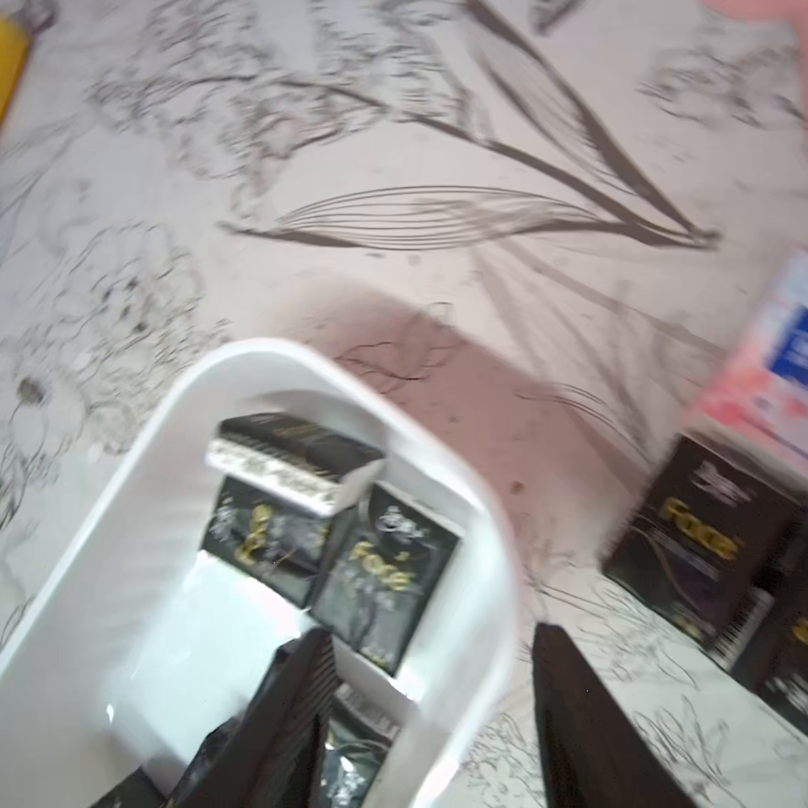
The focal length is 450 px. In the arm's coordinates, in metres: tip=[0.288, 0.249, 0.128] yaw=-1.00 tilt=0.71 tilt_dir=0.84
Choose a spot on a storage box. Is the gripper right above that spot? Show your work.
Storage box: pixel (289, 359)
Spot straight below the gripper: (493, 573)
Gap right in the image ≈ -0.079 m
Gap up in the image ≈ 0.083 m
Image right, in the arm's axes = (cos(yaw), sin(yaw)) = (cos(-1.00), sin(-1.00)) = (0.540, -0.841)
Image up, in the arm's axes = (-sin(yaw), cos(yaw)) = (0.841, 0.540)
Move = gap right × image right + gap up × image up = -0.079 × (0.540, -0.841) + 0.083 × (0.841, 0.540) = (0.027, 0.111) m
New position = tip + move = (0.288, 0.249) + (0.027, 0.111) = (0.315, 0.360) m
Length of the move = √(0.027² + 0.111²) = 0.114 m
Lined up (within 0.02 m)? 0.114 ≥ 0.02, so no
